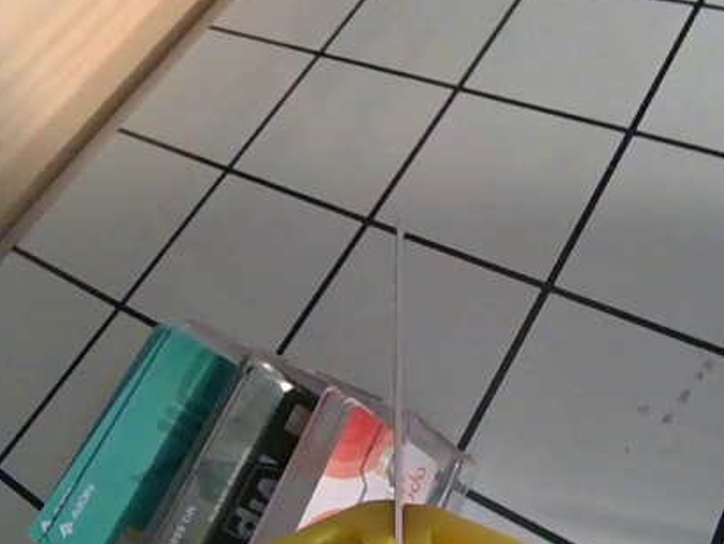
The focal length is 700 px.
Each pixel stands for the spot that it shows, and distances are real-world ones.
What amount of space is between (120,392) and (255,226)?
146 millimetres

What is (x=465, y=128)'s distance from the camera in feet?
1.254

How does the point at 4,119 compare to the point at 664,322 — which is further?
the point at 4,119

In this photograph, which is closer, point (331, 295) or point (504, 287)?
point (504, 287)

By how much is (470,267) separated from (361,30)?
0.643 ft

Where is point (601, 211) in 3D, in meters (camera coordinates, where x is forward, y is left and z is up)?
(0.332, -0.115, 0.029)

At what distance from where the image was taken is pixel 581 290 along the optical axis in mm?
312

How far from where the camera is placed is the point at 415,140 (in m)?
0.387

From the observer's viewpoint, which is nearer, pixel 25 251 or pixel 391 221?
pixel 391 221

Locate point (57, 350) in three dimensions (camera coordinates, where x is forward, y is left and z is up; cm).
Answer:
(37.3, 16.2, -4.2)

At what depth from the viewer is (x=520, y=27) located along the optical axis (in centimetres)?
41.2

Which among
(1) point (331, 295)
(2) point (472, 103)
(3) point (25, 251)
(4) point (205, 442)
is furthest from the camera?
(3) point (25, 251)

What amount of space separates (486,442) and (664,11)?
0.268 meters

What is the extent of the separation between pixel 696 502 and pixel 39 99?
431 millimetres

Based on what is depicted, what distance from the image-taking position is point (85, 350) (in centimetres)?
37.0

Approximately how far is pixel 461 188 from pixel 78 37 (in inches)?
10.89

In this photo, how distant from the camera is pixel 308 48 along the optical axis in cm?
45.2

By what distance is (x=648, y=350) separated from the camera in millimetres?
290

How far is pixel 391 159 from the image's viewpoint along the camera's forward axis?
383 mm

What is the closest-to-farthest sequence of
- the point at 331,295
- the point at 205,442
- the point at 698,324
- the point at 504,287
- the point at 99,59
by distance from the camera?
the point at 205,442, the point at 698,324, the point at 504,287, the point at 331,295, the point at 99,59

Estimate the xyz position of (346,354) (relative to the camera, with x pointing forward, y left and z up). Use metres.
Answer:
(0.326, 0.007, -0.038)

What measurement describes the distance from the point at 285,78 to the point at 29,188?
182 millimetres

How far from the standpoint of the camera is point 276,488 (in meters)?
0.243
